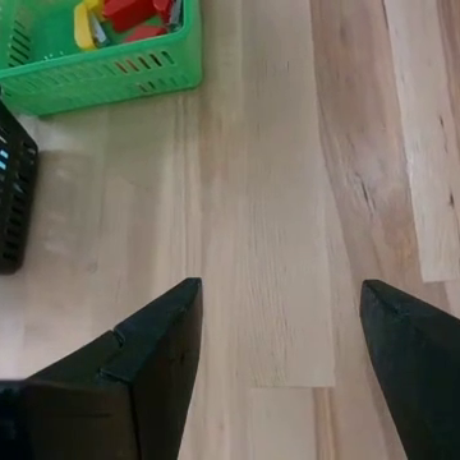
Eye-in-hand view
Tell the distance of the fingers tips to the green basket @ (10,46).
It's 11.5 inches.
